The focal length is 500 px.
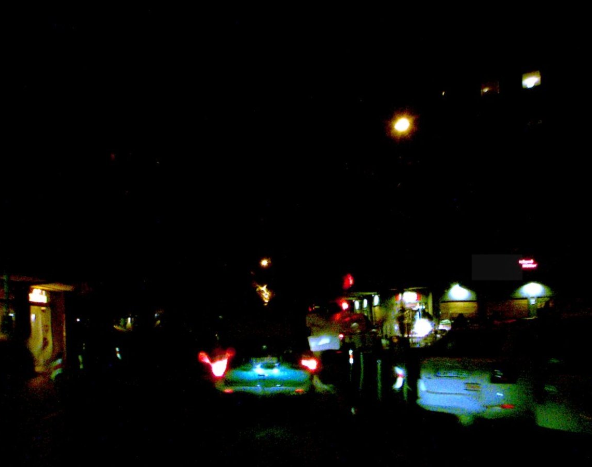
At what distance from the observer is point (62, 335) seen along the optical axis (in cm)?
1864

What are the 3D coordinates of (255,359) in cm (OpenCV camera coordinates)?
(-70, 217, 859)

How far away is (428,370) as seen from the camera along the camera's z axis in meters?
7.31

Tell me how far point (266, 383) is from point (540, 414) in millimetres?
5004

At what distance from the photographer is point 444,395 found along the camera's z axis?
6519 mm

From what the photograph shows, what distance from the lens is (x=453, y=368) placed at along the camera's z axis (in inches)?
259

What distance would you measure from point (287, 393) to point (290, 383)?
0.64 ft

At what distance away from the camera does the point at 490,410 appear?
6051 mm

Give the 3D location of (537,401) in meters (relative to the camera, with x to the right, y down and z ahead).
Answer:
(2.08, 1.43, 4.32)

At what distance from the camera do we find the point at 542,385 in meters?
4.33

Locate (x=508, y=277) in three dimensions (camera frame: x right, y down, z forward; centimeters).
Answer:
(1280, 268, 3148)

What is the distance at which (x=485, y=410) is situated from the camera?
20.0ft

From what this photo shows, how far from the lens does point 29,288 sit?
1592 cm

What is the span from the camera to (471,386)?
6313 mm

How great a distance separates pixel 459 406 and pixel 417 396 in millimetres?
953
